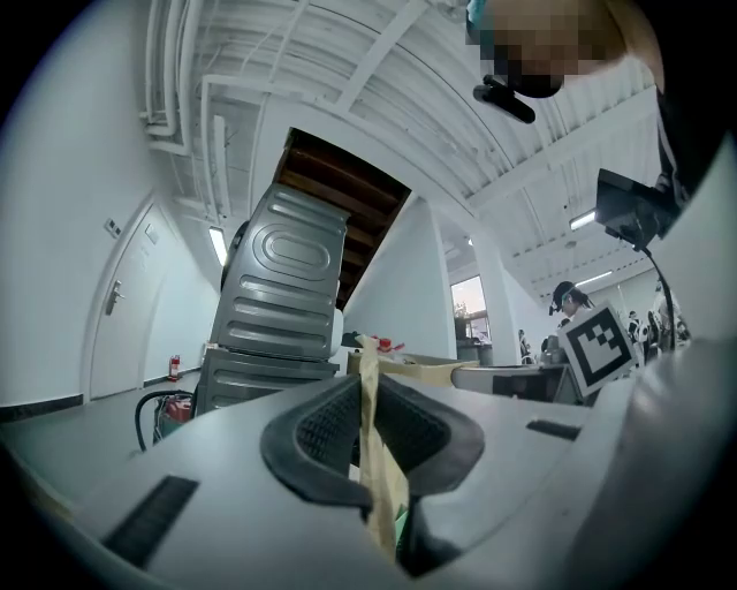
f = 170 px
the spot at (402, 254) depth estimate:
1.78 meters
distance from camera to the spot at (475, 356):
1.41 meters
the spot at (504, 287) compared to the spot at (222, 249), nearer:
the spot at (504, 287)
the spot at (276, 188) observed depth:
0.76 meters
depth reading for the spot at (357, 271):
2.16 meters
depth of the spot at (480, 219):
1.87 meters
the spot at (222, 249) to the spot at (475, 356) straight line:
3.52 meters
